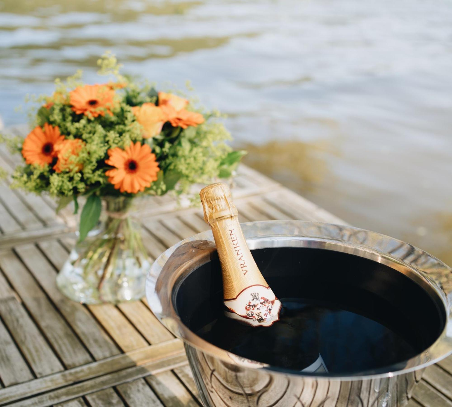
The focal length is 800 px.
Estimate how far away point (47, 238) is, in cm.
147.5
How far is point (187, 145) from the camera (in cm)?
116.0
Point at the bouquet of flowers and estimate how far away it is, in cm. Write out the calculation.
Pixel: (119, 144)
Edges: (12, 148), (242, 151)
Size in pixels = √((242 − 12)² + (151 − 148)²) = 230 px
Physical size ≈ 32.6 cm
Depth = focal length × physical size / size in pixels = 800 × 32.6 / 230 = 113.4 cm
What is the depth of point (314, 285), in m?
0.911
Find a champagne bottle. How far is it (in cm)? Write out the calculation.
Pixel: (237, 262)
Edges: (210, 185), (260, 325)
Size in pixels = √((260 − 210)² + (325 − 185)²) = 149 px
Physical size ≈ 16.3 cm
Depth = focal length × physical size / size in pixels = 800 × 16.3 / 149 = 87.5 cm
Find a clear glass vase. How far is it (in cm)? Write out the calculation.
Pixel: (108, 259)
Edges: (87, 303), (131, 198)
Size in pixels = √((131 − 87)² + (303 − 198)²) = 114 px
Physical size ≈ 18.1 cm
Depth = focal length × physical size / size in pixels = 800 × 18.1 / 114 = 127.0 cm
